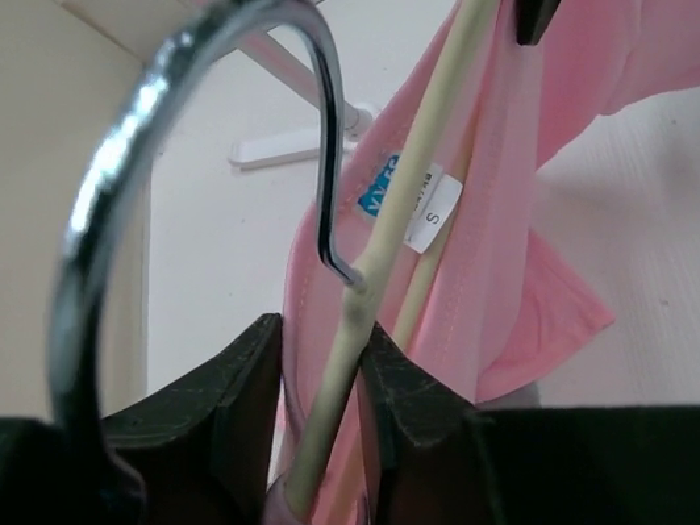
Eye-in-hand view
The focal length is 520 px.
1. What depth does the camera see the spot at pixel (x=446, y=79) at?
124 mm
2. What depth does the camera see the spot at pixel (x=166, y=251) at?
690 mm
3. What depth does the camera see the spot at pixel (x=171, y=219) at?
701 mm
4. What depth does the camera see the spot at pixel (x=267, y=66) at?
419 mm
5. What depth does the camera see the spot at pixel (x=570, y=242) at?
444 mm
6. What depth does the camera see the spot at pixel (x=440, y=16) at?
563 mm
